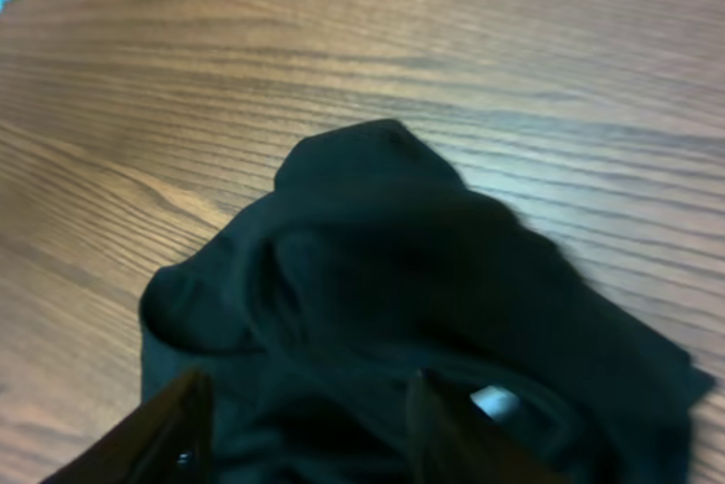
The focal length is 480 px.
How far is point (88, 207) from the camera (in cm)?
31.2
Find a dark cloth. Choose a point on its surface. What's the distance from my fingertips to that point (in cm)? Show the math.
Where the fingertips would meet: pixel (306, 392), depth ≈ 9.5 cm
Dark cloth: pixel (375, 277), depth ≈ 24.9 cm
Forward = object depth - fingertip depth = 24.9 - 9.5 = 15.4 cm
Right of the fingertips ≈ 3.6 cm
Down from the fingertips ≈ -0.4 cm
Distance = √(forward² + right² + down²) = √(15.4² + 3.6² + (-0.4)²) = 15.8 cm
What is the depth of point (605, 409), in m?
0.221
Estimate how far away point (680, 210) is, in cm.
23.2
